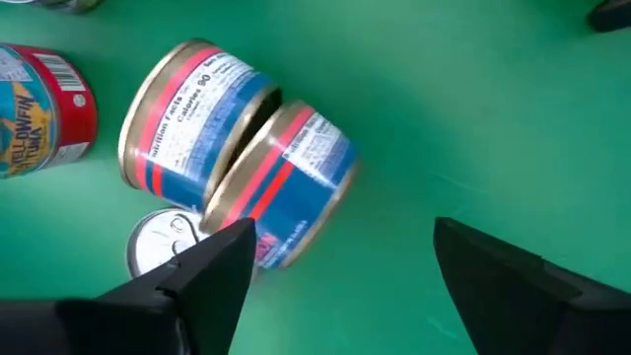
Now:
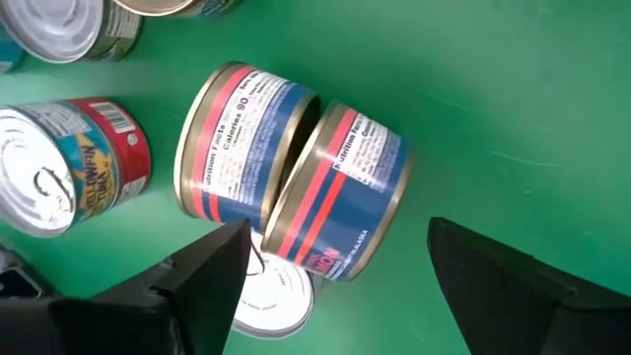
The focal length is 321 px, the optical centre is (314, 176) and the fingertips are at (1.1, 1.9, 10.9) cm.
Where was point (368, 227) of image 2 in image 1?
[307, 218]
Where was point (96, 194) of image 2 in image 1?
[25, 150]
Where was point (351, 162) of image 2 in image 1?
[300, 154]
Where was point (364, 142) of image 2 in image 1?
[315, 138]
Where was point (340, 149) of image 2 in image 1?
[292, 140]
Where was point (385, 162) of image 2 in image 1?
[333, 159]
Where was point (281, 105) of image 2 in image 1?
[242, 89]
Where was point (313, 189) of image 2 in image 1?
[259, 174]
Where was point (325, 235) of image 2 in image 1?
[265, 220]
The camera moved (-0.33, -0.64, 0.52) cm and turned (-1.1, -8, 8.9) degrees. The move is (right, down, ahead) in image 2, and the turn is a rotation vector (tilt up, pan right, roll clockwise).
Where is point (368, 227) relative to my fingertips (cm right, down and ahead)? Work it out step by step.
Same point in image 1: (307, 218)
Lens distortion: small
Corrected for the turn = (307, 218) rotated by (1.1, 8, -8.9) degrees = (358, 209)
Disparity in y = 209 - 227 = -18 px
Pixels from centre = 209 - 176 = 33 px
Depth = (focal length * move down - pixels from centre * move ahead) / disparity = (321 * (-0.64) - 33 * 0.52) / (-18) = (-205.44 - 17.16) / (-18) = -222.6 / (-18) = 12.4 cm
Right of the camera = (x - centre x) * depth / focal length = (368 - 314) * 12.4 / 321 = 2.1 cm
Down from the camera = (y - centre y) * depth / focal length = (227 - 176) * 12.4 / 321 = 2.0 cm
Offset = (right, down, depth) - fingertips = (2.1, 2.0, 12.4) - (1.1, 1.9, 10.9) = (1.0, 0.1, 1.5) cm
Between the fingers? maybe
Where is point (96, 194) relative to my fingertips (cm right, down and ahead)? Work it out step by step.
Same point in image 1: (25, 150)
Lens distortion: small
Corrected for the turn = (25, 150) rotated by (1.1, 8, -8.9) degrees = (96, 184)
Disparity in y = 184 - 194 = -10 px
Pixels from centre = 184 - 176 = 8 px
Depth = (focal length * move down - pixels from centre * move ahead) / disparity = (321 * (-0.64) - 8 * 0.52) / (-10) = (-205.44 - 4.16) / (-10) = -209.6 / (-10) = 21.0 cm
Right of the camera: about -14.5 cm
Down from the camera: about 1.2 cm
Offset = (right, down, depth) - fingertips = (-14.5, 1.2, 21.0) - (1.1, 1.9, 10.9) = (-15.6, -0.7, 10.1) cm
Between the fingers? no
